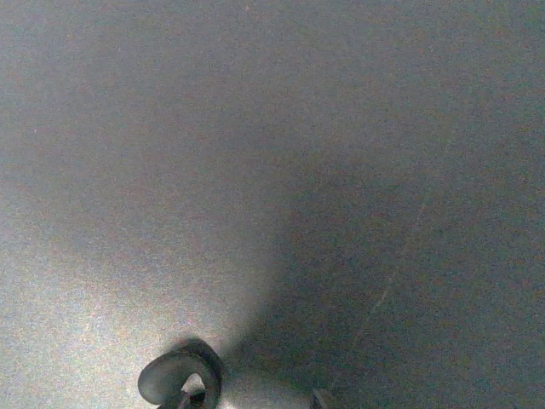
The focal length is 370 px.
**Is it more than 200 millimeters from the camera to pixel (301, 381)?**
No

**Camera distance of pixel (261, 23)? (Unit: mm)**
Roughly 127 millimeters

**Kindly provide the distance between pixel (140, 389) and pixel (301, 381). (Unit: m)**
Roughly 0.056 meters

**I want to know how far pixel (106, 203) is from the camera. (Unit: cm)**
Roughly 13.4 centimeters

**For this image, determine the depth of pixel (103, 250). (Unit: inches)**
Roughly 5.2 inches

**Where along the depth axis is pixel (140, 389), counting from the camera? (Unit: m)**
Roughly 0.122 meters

